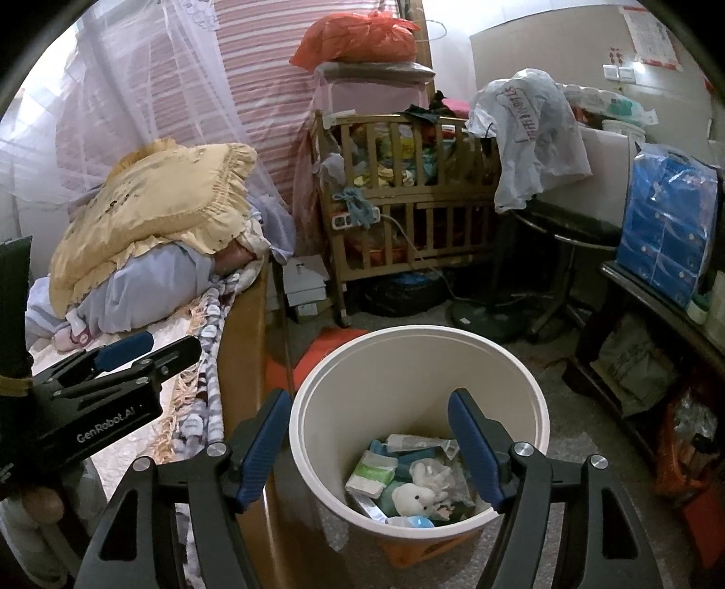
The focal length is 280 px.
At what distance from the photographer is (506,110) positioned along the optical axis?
583 millimetres

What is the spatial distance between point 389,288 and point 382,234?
231mm

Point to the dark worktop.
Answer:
(656, 298)

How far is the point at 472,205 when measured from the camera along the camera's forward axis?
103.9cm

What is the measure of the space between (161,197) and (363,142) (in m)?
0.70

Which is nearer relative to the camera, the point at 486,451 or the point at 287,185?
the point at 486,451

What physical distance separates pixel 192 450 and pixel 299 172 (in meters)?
1.48

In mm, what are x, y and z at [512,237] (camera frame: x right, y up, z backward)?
(591, 329, -976)

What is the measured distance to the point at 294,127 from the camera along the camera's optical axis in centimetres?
125.5

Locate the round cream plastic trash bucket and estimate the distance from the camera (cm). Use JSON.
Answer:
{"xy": [408, 362], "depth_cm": 38.5}

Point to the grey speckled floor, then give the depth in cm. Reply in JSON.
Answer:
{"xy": [577, 424], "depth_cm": 65.1}

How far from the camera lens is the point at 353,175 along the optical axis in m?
0.89

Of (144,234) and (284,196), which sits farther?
(284,196)

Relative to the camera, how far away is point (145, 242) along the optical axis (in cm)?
40.5

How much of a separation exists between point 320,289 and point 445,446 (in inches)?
35.53

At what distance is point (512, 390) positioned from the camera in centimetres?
29.4

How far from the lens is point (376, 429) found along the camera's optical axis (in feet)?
1.40

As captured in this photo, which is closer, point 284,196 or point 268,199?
point 268,199

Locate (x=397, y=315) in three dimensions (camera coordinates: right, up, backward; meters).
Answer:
(0.139, 0.018, -1.199)

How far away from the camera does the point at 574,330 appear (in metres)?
1.02
